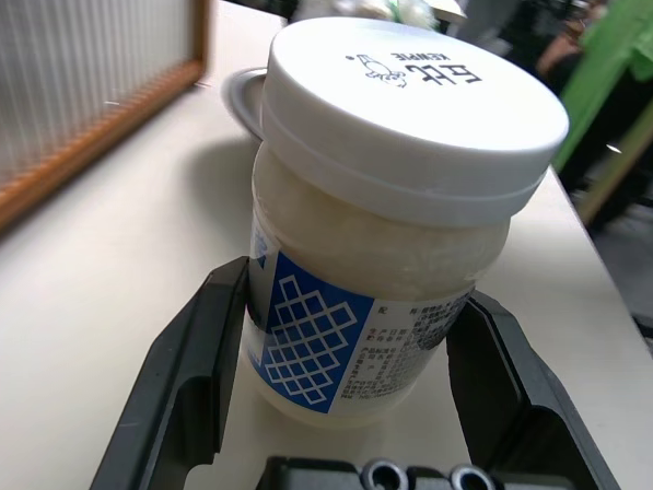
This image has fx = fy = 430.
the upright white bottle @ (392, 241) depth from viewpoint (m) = 0.069
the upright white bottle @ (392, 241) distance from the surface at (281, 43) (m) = 0.039
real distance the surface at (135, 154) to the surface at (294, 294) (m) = 0.212
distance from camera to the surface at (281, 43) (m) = 0.074
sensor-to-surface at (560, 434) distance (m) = 0.069
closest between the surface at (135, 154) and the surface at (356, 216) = surface at (356, 216)
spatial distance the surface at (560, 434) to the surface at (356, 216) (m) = 0.049
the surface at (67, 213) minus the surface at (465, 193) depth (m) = 0.138
